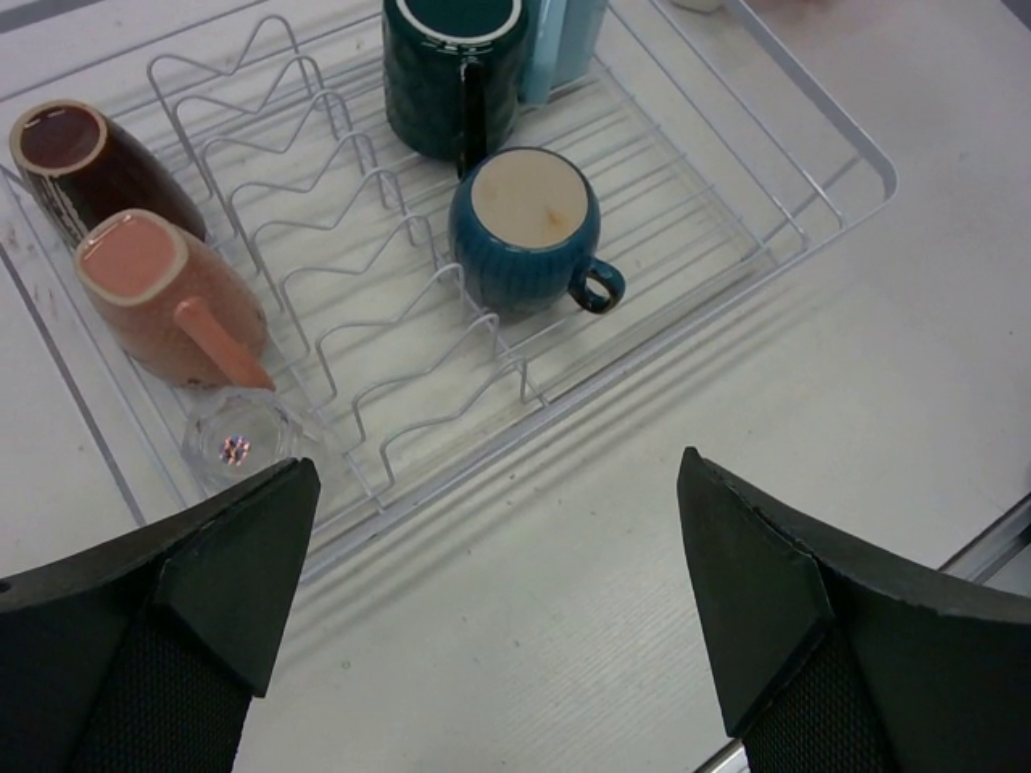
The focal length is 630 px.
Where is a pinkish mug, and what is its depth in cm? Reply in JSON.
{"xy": [169, 298], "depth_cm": 27.0}
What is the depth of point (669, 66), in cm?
48.7
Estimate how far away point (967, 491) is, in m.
0.41
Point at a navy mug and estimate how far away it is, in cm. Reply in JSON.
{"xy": [524, 224], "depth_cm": 32.5}
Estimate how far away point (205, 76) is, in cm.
43.2
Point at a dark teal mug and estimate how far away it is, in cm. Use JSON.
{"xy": [453, 52], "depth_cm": 33.3}
